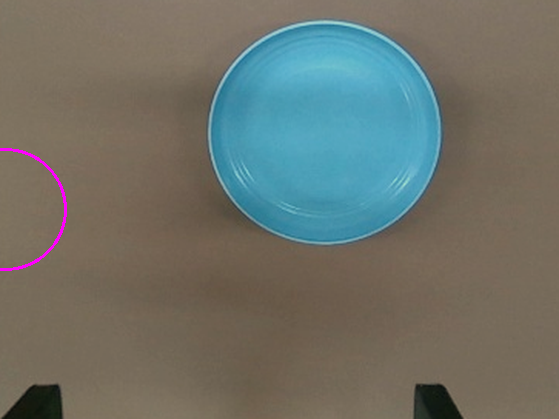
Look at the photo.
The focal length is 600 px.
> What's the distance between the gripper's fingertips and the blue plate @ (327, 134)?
15.0 inches.
